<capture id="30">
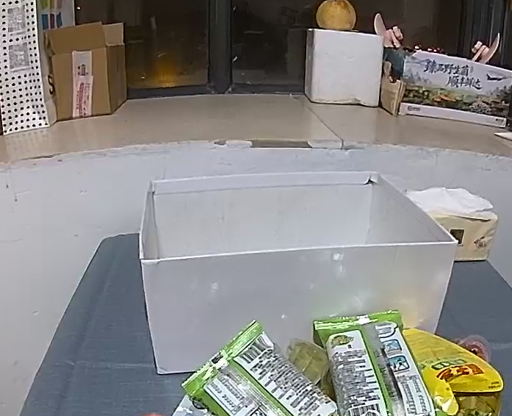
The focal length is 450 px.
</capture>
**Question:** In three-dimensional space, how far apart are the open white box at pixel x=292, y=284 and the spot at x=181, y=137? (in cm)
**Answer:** 40.2

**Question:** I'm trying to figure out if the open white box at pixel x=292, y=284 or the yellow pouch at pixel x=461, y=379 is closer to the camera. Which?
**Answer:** yellow pouch

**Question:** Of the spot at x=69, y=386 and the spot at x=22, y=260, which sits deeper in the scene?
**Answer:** spot at x=22, y=260

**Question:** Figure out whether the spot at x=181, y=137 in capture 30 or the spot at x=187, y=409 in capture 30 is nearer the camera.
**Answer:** spot at x=187, y=409 in capture 30

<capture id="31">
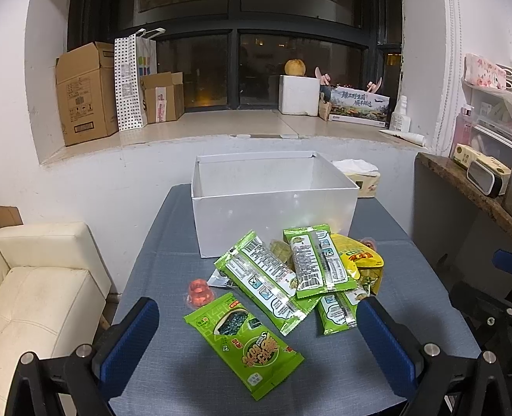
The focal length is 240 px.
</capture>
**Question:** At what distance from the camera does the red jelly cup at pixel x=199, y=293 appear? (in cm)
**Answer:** 31.5

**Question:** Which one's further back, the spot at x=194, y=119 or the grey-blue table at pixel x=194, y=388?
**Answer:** spot at x=194, y=119

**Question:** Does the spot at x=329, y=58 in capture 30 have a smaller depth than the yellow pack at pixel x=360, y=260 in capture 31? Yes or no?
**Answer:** No

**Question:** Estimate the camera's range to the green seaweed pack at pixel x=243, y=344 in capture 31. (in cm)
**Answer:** 26.0

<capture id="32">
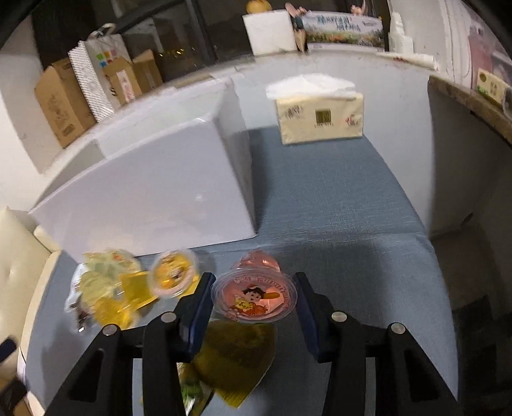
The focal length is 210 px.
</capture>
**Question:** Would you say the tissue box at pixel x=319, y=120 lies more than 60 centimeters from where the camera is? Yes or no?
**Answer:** No

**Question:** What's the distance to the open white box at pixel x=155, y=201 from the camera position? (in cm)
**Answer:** 15.3

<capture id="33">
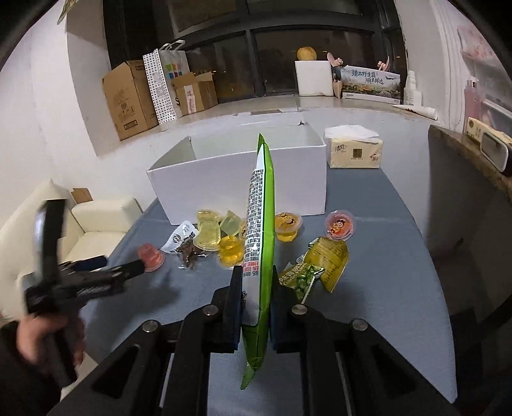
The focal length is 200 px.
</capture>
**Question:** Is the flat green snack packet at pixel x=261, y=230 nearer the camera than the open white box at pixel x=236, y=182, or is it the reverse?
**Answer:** flat green snack packet

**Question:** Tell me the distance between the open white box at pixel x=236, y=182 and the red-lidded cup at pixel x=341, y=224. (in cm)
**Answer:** 16.4

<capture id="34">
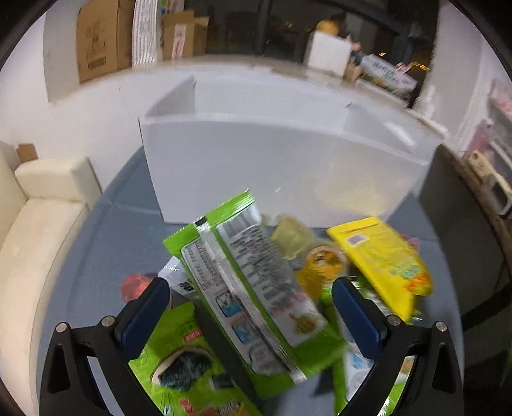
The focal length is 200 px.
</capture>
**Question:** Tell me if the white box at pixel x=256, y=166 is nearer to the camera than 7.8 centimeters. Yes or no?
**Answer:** No

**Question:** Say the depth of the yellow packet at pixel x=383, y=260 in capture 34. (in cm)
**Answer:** 14.8

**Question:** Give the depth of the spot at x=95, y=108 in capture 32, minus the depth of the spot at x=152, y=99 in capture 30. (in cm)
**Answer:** -51.2

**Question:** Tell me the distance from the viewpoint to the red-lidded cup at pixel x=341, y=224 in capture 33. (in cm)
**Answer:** 25.9

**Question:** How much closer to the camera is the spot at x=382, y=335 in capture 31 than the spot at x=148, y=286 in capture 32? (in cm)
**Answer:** 8.2

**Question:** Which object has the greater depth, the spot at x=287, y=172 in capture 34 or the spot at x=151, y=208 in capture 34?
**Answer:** spot at x=151, y=208 in capture 34

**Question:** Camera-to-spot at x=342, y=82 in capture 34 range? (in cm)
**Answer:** 45.1

